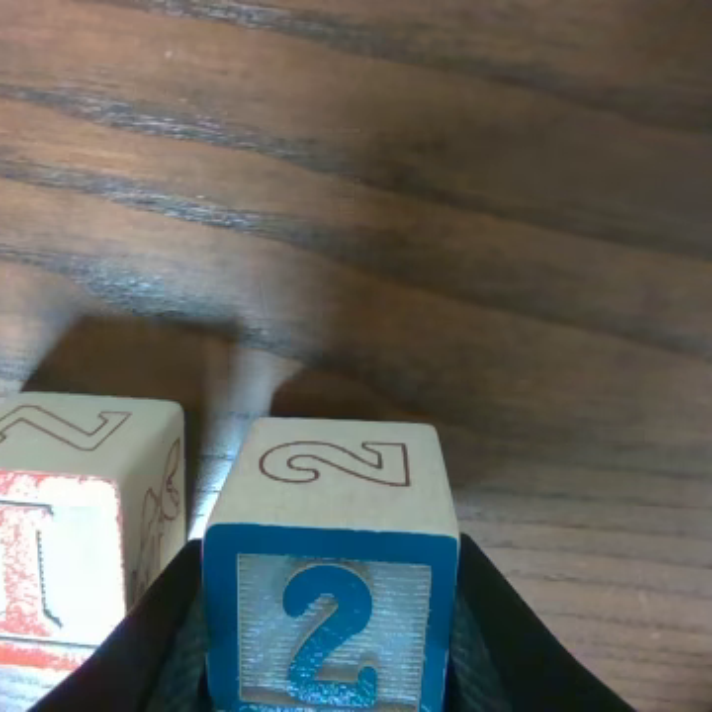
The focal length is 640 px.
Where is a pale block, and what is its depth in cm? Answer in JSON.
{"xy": [42, 505], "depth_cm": 8.1}
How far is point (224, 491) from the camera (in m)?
0.082
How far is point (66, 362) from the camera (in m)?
0.108
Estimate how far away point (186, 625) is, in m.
0.072
